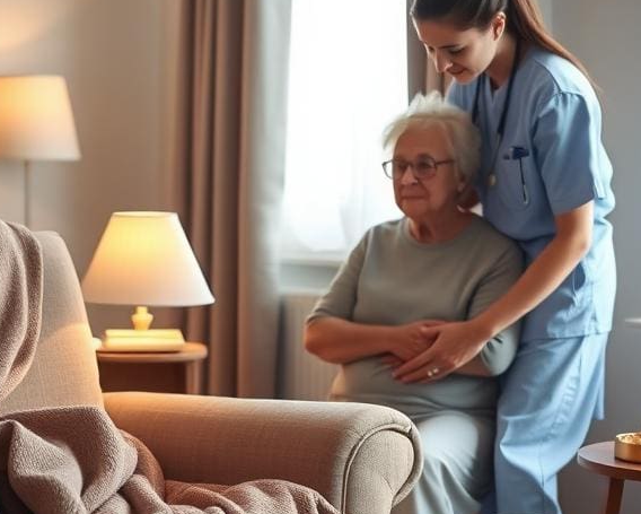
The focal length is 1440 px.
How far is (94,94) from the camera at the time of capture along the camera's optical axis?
4.96 meters

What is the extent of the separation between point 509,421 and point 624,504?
73 centimetres

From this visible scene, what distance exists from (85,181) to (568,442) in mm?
2451

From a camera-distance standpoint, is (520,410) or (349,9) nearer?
(520,410)

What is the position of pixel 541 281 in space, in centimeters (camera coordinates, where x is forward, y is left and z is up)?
(283, -43, -5)

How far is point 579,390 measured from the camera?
2.98 m

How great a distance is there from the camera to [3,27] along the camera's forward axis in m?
4.75

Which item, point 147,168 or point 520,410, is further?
point 147,168

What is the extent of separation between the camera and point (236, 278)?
14.5 ft

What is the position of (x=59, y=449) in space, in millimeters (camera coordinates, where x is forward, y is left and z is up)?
(2203, 402, -295)

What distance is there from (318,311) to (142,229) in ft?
2.30

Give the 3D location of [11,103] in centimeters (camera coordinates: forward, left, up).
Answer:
(450, 97, 48)

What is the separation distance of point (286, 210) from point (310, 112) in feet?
1.03

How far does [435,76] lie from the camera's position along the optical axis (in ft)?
11.9

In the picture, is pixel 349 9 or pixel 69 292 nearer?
pixel 69 292

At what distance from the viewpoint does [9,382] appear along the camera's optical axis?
2.45m

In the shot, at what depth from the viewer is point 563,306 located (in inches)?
115

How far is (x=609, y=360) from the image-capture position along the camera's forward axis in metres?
3.52

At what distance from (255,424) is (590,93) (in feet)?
3.29

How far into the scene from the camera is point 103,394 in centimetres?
281

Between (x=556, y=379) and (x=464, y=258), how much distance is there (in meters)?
0.31
